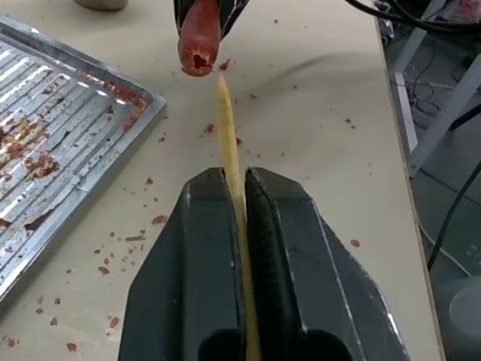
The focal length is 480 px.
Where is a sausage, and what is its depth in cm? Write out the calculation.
Location: (200, 31)
Opposite edges: (182, 25), (221, 33)
Size in pixels = sqrt((221 - 182)^2 + (33 - 25)^2) = 40 px
Actual size: about 1.6 cm
Distance = focal length * actual size / size in pixels = 480 * 1.6 / 40 = 19.2 cm
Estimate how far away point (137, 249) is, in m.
0.21
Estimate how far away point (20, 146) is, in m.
0.24
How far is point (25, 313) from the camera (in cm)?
17.9
